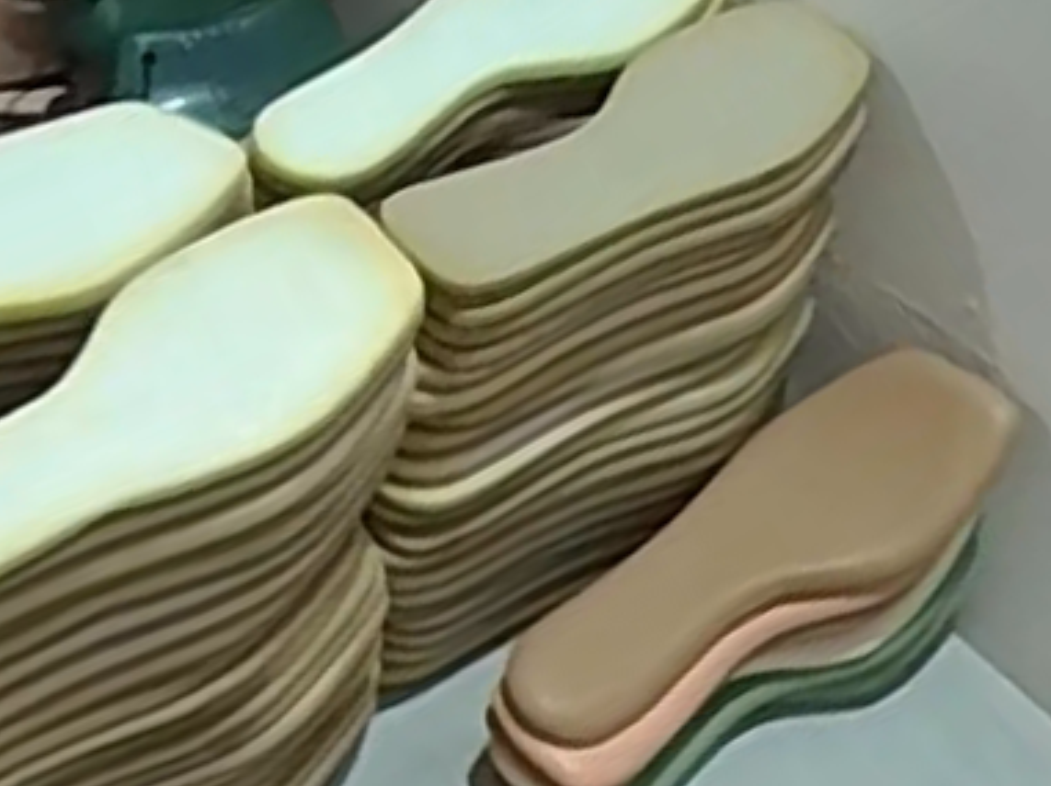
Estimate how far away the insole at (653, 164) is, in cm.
64.7
